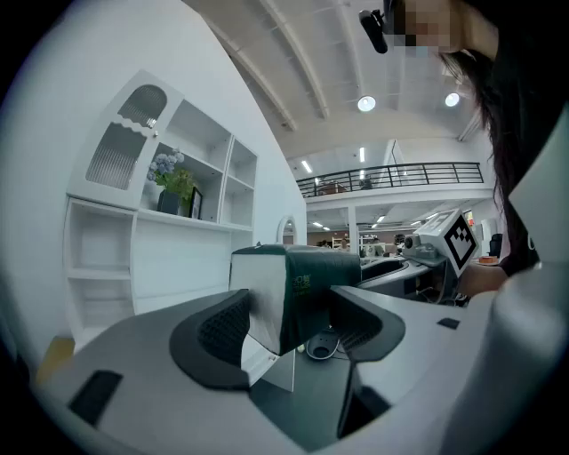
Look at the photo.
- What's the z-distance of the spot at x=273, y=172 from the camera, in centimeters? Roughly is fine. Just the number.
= 181
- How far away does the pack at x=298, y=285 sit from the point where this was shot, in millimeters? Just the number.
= 79
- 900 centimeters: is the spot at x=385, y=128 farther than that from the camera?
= no
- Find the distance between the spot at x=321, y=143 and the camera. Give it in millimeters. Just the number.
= 4755
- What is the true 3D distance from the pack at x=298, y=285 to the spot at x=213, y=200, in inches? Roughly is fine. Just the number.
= 32
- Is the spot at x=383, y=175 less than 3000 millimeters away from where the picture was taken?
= no
